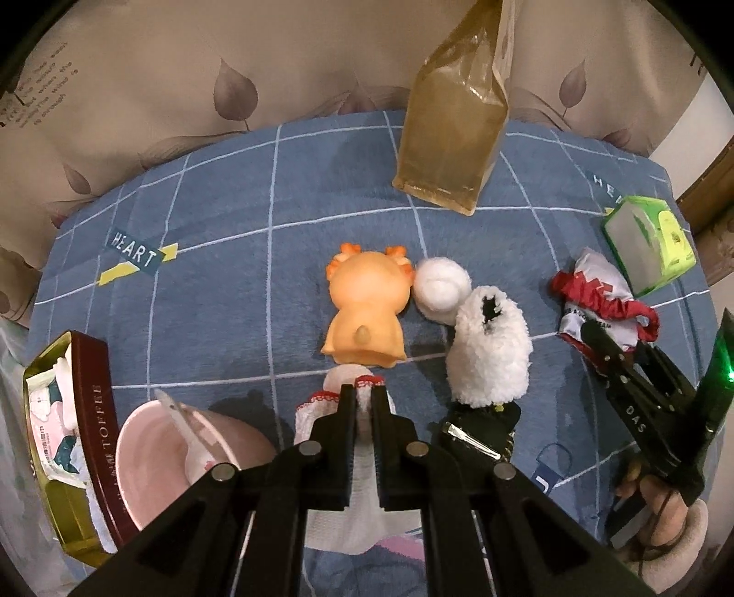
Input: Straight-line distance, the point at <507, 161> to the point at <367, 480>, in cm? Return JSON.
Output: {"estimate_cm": 32.4}
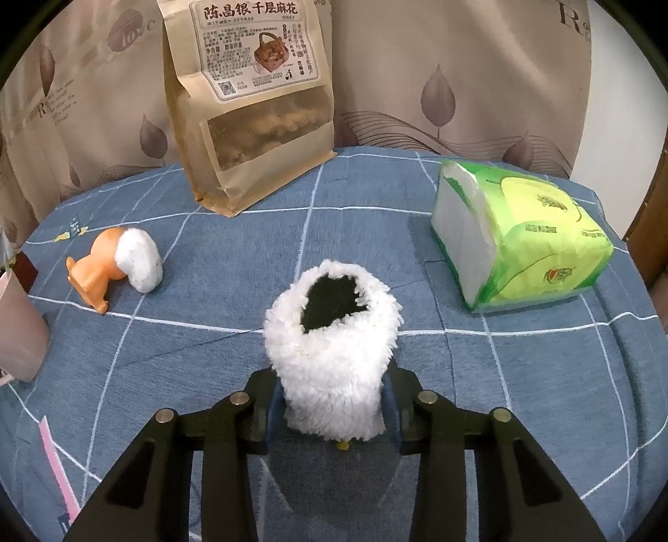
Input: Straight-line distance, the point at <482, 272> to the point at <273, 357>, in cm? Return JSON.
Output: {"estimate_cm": 11.4}
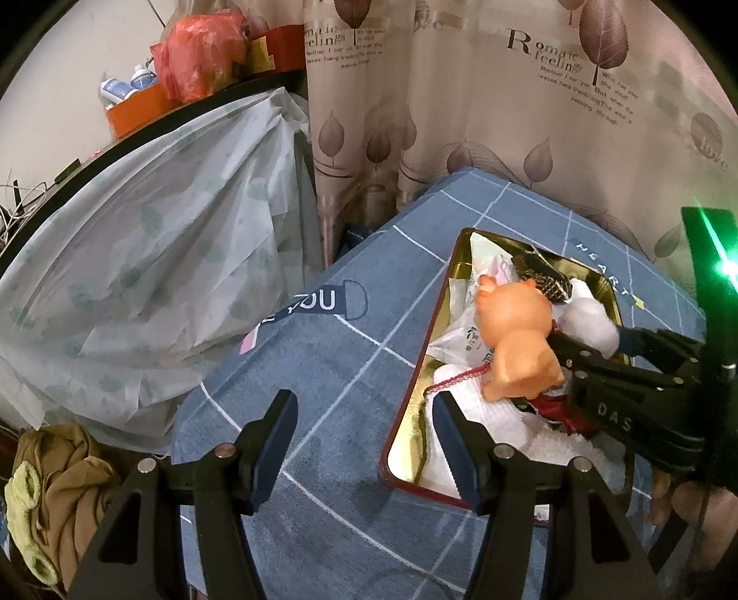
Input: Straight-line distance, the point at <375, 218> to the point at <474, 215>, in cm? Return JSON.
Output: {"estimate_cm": 38.6}
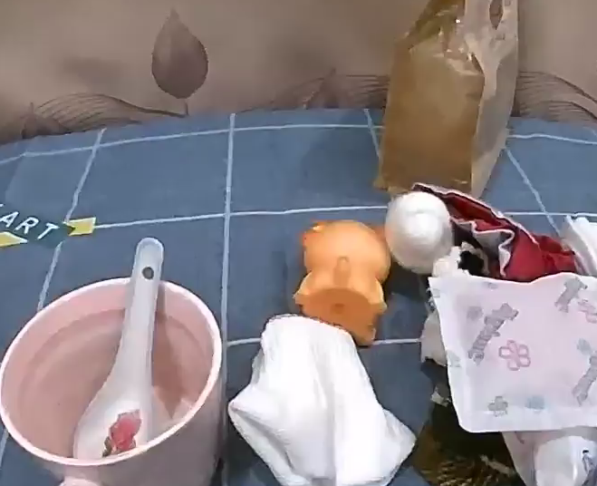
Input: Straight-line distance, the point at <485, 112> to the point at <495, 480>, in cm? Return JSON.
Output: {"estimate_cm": 24.2}
